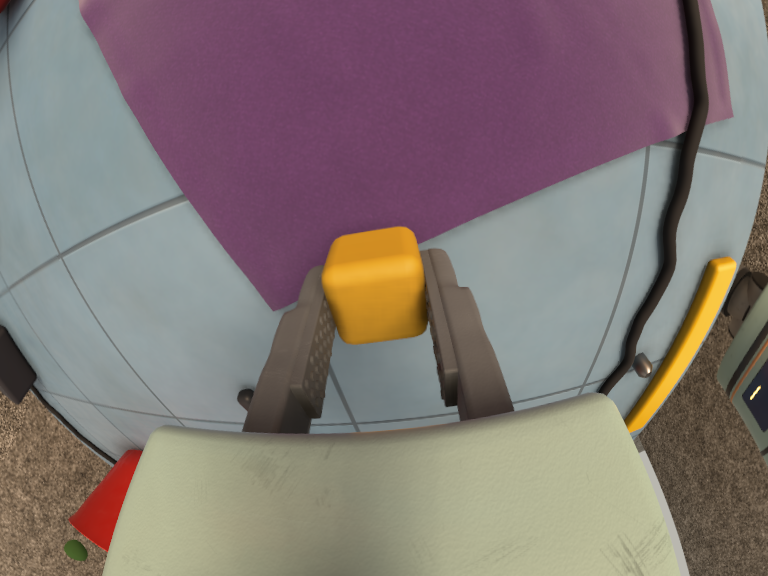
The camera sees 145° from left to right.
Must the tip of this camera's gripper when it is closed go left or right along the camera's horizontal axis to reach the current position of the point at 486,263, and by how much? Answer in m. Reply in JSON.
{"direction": "right", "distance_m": 0.065}

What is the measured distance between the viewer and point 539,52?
104 millimetres

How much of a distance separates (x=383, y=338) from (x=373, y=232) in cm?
3.9

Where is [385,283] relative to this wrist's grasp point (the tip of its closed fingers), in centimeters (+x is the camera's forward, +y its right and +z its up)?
(-4.0, 0.3, -1.3)

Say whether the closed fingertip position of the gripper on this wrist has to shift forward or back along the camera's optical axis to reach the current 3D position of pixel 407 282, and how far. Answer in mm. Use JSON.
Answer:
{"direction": "back", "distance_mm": 40}

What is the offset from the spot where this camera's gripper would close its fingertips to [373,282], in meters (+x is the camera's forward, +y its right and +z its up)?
(-0.040, -0.001, -0.012)

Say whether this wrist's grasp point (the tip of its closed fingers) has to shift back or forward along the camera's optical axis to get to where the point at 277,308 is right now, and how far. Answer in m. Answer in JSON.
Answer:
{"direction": "forward", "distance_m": 0.056}

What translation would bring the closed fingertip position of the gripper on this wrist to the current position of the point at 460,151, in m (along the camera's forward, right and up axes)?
(0.004, 0.041, 0.054)

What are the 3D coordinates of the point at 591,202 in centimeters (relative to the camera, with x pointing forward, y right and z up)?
(15.3, 12.9, 5.3)

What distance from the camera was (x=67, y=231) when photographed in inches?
6.11

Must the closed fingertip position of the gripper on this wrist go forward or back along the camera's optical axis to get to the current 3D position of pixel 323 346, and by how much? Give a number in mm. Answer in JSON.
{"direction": "back", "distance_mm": 44}

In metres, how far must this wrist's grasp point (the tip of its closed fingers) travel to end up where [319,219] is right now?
0.05

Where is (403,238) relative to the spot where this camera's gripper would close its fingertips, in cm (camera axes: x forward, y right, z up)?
(-2.9, 0.9, 0.3)

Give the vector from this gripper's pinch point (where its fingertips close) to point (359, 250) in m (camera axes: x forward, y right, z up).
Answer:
(-0.032, -0.006, -0.002)

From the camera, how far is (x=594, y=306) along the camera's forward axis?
0.20 meters

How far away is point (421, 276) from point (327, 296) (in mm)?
31

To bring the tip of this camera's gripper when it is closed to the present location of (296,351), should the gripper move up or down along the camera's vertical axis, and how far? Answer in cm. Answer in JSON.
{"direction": "down", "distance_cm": 3.2}

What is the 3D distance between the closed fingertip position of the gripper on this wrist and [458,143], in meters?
0.07

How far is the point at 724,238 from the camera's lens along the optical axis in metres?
0.16

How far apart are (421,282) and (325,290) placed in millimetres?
31
